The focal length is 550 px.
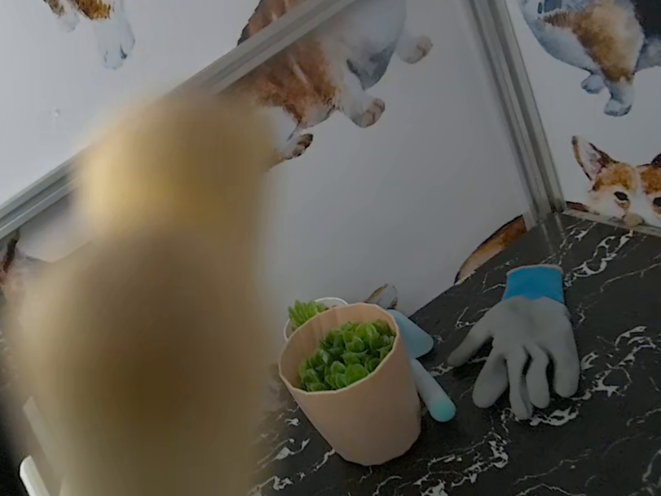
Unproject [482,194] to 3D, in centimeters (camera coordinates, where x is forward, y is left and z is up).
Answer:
(90.2, -20.6, 7.4)

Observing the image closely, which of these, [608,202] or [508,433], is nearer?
[508,433]

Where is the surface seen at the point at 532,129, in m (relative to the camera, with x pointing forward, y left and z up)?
(0.883, -0.266, 0.157)

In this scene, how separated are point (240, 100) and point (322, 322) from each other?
10.94 inches

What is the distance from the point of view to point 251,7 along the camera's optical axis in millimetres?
668

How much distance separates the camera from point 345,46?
74.1cm

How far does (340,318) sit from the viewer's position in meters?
0.688

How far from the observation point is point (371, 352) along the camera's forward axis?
0.630 meters

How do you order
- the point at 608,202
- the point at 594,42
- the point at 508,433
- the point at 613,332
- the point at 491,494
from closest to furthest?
1. the point at 491,494
2. the point at 508,433
3. the point at 613,332
4. the point at 594,42
5. the point at 608,202

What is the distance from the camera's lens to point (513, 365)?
66.9 cm

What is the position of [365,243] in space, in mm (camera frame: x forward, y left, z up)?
(831, -39, 6)

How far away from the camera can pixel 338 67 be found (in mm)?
743

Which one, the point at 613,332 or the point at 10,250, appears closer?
the point at 10,250

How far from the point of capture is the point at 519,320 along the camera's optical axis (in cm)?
72.3

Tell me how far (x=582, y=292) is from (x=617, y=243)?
3.69 inches

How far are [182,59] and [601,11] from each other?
1.563ft

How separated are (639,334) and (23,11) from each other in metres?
0.733

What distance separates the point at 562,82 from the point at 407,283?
1.030 ft

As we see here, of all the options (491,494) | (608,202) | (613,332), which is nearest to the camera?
(491,494)

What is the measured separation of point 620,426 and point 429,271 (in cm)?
33.8

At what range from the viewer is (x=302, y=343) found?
2.222ft

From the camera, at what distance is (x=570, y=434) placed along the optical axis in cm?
60.9

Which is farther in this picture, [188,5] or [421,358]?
[421,358]
